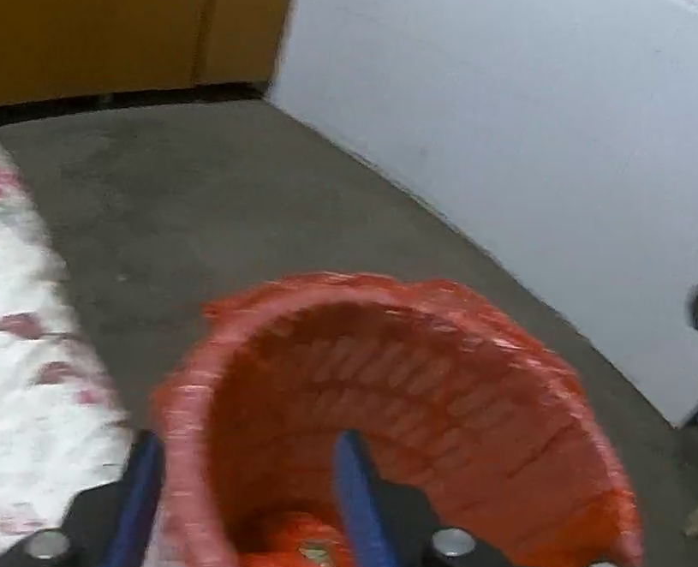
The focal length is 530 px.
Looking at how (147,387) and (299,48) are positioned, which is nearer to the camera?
(147,387)

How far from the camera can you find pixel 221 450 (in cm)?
27.2

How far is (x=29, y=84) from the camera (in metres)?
1.366

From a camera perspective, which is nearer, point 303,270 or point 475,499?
point 475,499

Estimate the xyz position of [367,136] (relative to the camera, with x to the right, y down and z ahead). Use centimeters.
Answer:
(7.8, -51.9, 182.3)

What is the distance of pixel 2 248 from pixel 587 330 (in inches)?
57.46

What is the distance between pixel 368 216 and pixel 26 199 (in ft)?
4.081

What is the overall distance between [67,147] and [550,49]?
1.432 metres

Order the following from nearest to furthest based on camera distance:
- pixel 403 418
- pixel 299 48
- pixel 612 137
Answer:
pixel 403 418, pixel 612 137, pixel 299 48

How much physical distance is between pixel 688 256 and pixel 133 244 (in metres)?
1.380

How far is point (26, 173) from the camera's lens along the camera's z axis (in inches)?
48.40

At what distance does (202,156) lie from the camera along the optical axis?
1.572m

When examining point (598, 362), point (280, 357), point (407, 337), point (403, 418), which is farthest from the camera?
point (598, 362)

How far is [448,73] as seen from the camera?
5.028 ft

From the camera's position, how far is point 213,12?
1682mm

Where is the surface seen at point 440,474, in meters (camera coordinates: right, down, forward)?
(0.080, 0.154, 0.410)

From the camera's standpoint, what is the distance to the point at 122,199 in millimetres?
1263

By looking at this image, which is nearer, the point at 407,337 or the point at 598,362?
the point at 407,337

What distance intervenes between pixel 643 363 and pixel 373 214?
91.0 cm

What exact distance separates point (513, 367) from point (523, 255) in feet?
4.044

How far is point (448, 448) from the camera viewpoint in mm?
401

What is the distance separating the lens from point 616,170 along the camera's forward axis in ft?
4.106

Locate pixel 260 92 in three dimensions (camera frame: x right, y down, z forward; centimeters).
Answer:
(-35.1, -81.7, 212.4)
